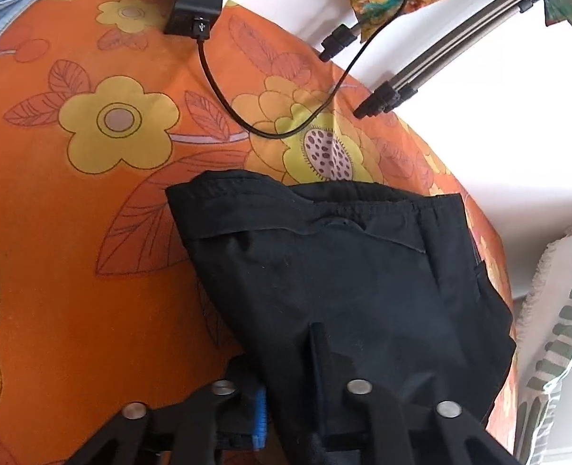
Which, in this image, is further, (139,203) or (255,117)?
(255,117)

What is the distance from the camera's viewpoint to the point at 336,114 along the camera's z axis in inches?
10.07

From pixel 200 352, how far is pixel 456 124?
1.414 ft

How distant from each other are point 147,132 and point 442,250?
0.23 m

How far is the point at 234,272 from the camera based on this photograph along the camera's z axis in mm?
99

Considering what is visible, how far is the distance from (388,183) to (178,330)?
0.23 meters

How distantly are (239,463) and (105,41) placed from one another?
0.27 m

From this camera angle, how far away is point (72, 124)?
0.11m

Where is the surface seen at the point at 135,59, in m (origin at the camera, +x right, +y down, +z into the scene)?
(-0.100, -0.118, 0.150)

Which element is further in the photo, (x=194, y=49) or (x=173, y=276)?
(x=194, y=49)

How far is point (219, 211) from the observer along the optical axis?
0.354 ft

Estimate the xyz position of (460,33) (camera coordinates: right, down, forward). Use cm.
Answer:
(15.3, -18.2, 17.8)

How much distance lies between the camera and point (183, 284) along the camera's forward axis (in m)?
0.12

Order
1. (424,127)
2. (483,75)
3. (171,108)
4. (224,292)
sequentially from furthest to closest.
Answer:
1. (424,127)
2. (483,75)
3. (171,108)
4. (224,292)

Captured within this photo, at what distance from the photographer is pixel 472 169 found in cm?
42.0

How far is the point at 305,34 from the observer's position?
0.936ft

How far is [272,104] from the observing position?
20.7 centimetres
